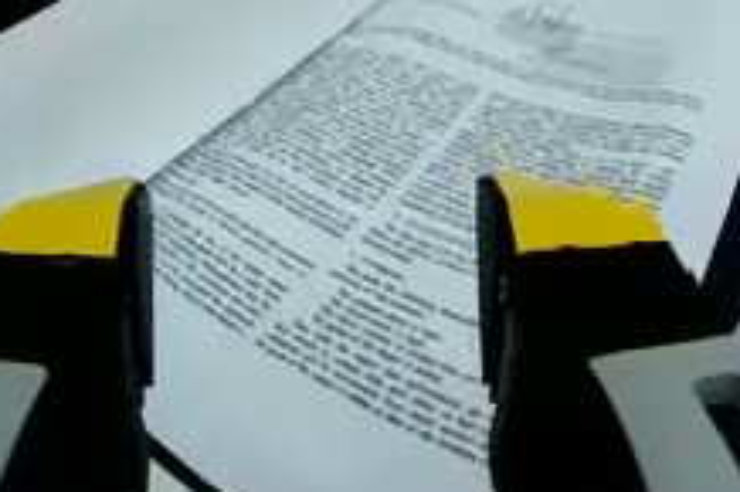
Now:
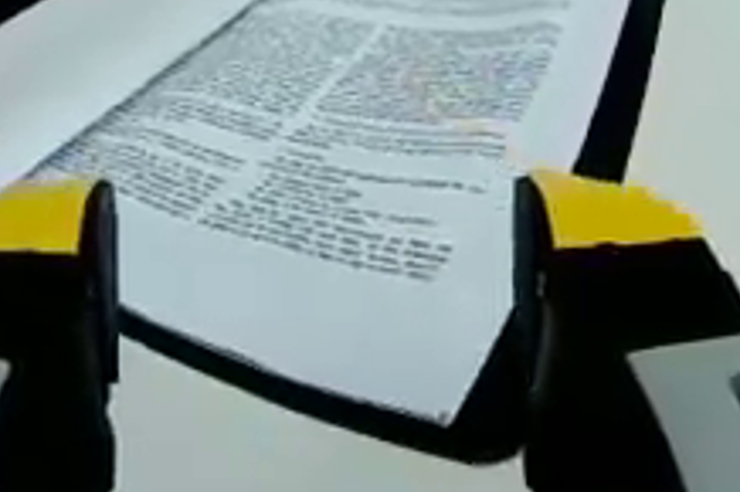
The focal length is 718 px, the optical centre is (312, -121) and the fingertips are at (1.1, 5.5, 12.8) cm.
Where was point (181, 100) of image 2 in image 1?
[246, 163]
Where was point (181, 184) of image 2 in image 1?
[238, 287]
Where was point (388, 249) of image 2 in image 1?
[464, 422]
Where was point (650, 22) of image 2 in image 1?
out of view
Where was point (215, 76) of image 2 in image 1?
[287, 135]
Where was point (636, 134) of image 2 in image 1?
out of view
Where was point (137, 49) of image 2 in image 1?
[199, 80]
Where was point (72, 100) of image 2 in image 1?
[123, 136]
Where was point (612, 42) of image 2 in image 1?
[739, 158]
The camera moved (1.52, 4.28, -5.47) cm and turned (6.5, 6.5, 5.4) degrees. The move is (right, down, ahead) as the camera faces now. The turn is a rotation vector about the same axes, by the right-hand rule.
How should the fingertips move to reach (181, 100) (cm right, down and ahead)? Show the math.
In image 1: (246, 163)
Lens distortion: large, but it has little effect on this depth
With the camera's turn undone = (246, 163) rotated by (-6.5, -6.5, -5.4) degrees = (190, 277)
Shift in y = 277 − 100 = 177 px
Pixels from centre = 277 − (-121) = 398 px
Depth = (focal length × move down − pixels from centre × move ahead) ÷ shift = (718 × 4.28 − 398 × (-5.47)) ÷ 177 = (3073.04 − (-2177.06)) ÷ 177 = 5250.1 ÷ 177 = 29.7 cm
Right of the camera ≈ -5.7 cm
Down from the camera ≈ 9.6 cm
Offset = (right, down, depth) − fingertips = (-5.7, 9.6, 29.7) − (1.1, 5.5, 12.8) = (-6.8, 4.1, 16.9) cm
Between the fingers? no
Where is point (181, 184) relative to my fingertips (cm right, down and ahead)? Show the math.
In image 1: (238, 287)
Lens distortion: too large to triangulate
Estimated depth ≈ 23.1 cm
Right of the camera ≈ -4.6 cm
Down from the camera ≈ 10.7 cm
Offset = (right, down, depth) − fingertips = (-4.6, 10.7, 23.1) − (1.1, 5.5, 12.8) = (-5.7, 5.2, 10.3) cm
Between the fingers? no
